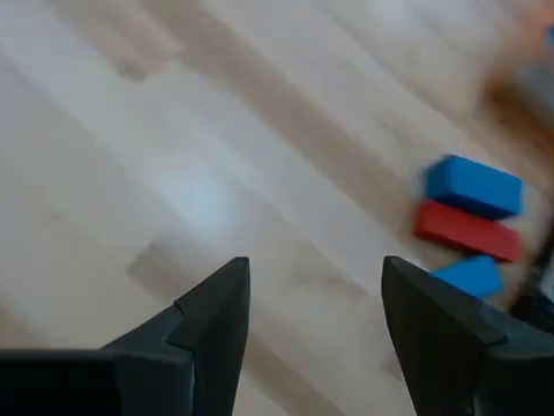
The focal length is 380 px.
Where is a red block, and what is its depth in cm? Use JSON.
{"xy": [448, 225], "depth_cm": 25.3}
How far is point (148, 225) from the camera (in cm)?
21.9
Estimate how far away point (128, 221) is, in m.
0.22
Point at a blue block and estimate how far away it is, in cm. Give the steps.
Pixel: (471, 186)
Opposite edges: (427, 171), (521, 205)
Apparent span = √((521 − 427)² + (205 − 171)²) = 100 px
True span ≈ 6.6 cm
Distance = focal length × true span ÷ apparent span = 380 × 6.6 ÷ 100 = 25.1 cm
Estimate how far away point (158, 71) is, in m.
0.25
